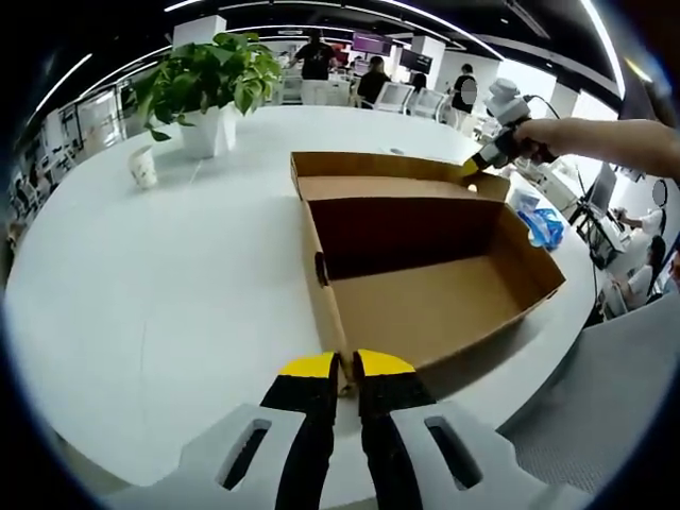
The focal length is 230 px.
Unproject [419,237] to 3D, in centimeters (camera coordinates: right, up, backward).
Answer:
(8.3, 1.8, -25.3)

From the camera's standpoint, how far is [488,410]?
0.159 m

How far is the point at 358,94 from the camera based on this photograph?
221.7 cm

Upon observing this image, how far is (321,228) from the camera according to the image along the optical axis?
208 mm

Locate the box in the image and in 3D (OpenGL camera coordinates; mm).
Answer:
[425, 287], at (88, -39, -242)

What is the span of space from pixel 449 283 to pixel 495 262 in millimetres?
113

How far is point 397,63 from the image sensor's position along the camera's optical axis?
266.0 centimetres

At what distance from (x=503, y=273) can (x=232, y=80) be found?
1.958 feet

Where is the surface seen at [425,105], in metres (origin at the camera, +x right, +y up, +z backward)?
(1.134, 2.141, -2.628)

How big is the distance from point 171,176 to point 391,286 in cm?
49.4

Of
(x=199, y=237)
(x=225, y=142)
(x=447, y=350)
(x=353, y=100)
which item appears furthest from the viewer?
(x=353, y=100)

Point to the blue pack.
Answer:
(544, 223)

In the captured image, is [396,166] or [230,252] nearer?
[230,252]

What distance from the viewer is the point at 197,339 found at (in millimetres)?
173

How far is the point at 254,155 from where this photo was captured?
0.439 metres

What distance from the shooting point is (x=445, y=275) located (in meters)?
0.258

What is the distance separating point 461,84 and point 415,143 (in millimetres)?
3270

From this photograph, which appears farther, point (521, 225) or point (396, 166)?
point (396, 166)

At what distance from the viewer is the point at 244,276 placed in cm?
23.3
